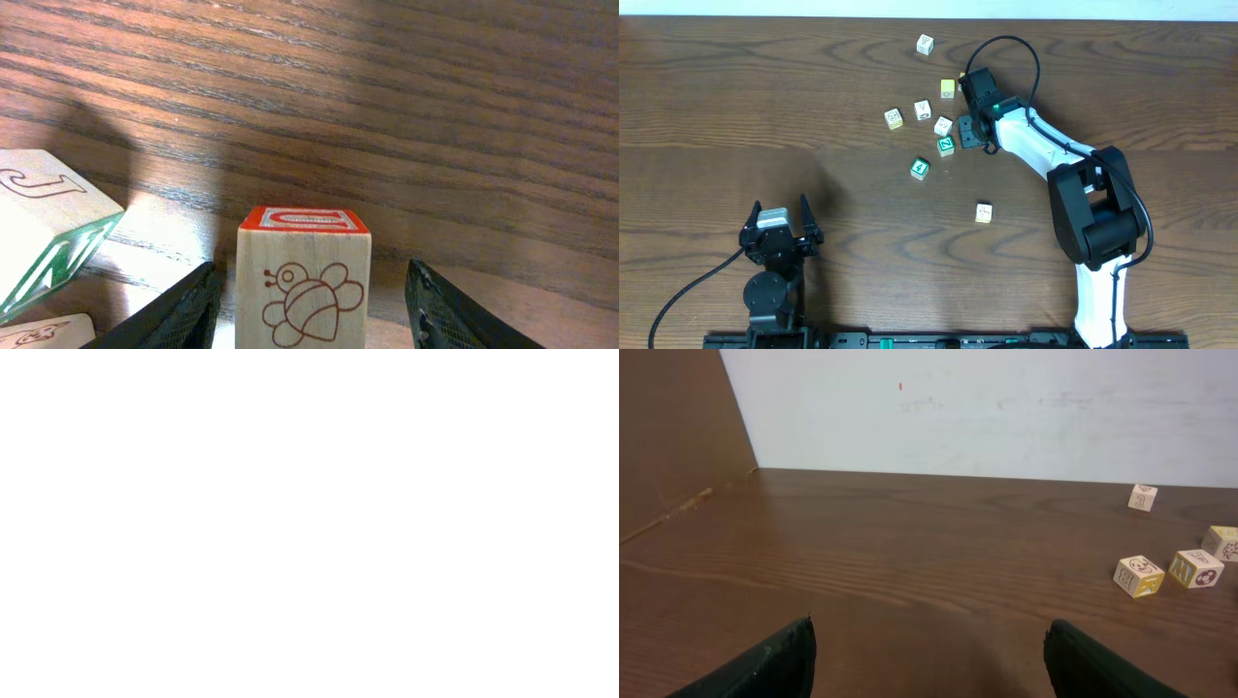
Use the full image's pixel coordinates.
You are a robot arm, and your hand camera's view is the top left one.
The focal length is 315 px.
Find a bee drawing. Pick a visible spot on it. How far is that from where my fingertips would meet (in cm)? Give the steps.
Where the fingertips would meet: at (305, 288), depth ≈ 9.5 cm
Bee drawing: at (303, 286), depth ≈ 6.9 cm
Ahead = object depth - fingertip depth = 6.9 - 9.5 = -2.6 cm
Right of the fingertips ≈ -0.1 cm
Down from the fingertips ≈ -1.0 cm
Distance = sqrt(ahead^2 + right^2 + down^2) = sqrt((-2.6)^2 + (-0.1)^2 + (-1.0)^2) = 2.8 cm
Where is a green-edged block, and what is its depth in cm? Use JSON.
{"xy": [44, 228], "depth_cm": 6.8}
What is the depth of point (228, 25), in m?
0.094
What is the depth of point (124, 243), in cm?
9.7
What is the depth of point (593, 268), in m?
0.104
